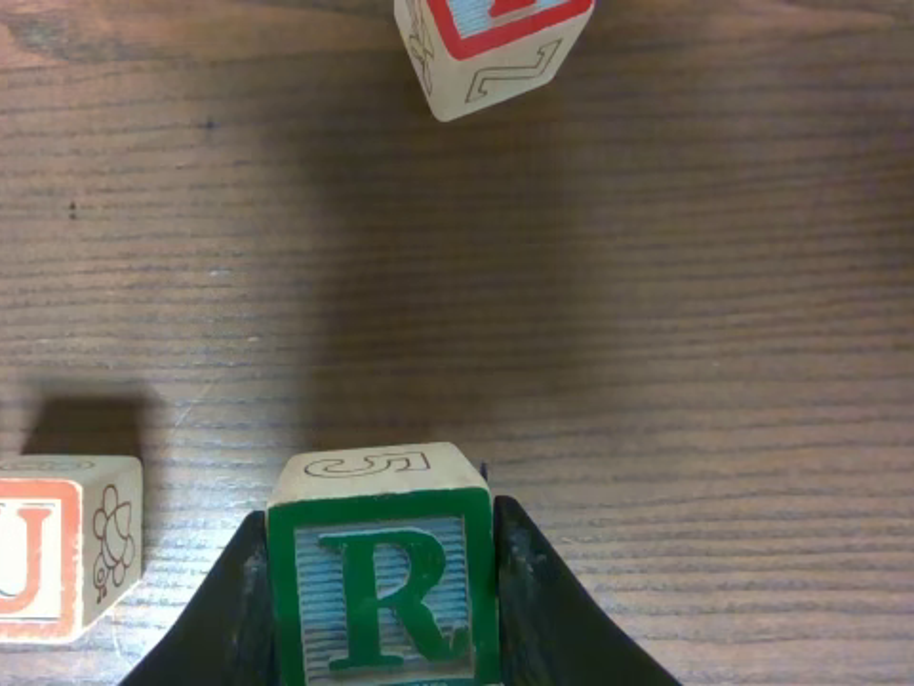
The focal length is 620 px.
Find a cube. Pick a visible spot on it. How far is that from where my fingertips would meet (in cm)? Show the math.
Where the fingertips would meet: at (365, 567), depth ≈ 9.5 cm
Cube: at (379, 511), depth ≈ 8.1 cm
Ahead = object depth - fingertip depth = 8.1 - 9.5 = -1.4 cm
Right of the fingertips ≈ 0.2 cm
Down from the fingertips ≈ -1.2 cm
Straight-line distance = sqrt(ahead^2 + right^2 + down^2) = sqrt((-1.4)^2 + 0.2^2 + (-1.2)^2) = 1.9 cm
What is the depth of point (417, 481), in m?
0.087
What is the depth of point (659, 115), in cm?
14.5
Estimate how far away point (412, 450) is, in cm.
11.0
